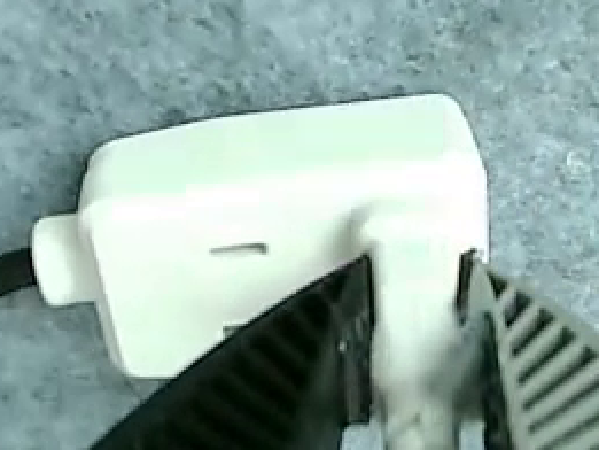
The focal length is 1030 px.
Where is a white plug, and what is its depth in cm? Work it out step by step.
Position in the image: (209, 216)
Edges: (40, 290), (478, 153)
Span in pixels = √((478 - 40)² + (290 - 153)²) = 459 px
True span ≈ 5.6 cm
Distance from the camera = focal length × true span / span in pixels = 1030 × 5.6 / 459 = 12.6 cm
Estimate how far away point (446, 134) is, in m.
0.120
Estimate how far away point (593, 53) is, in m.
0.121
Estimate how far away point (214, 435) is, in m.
0.098
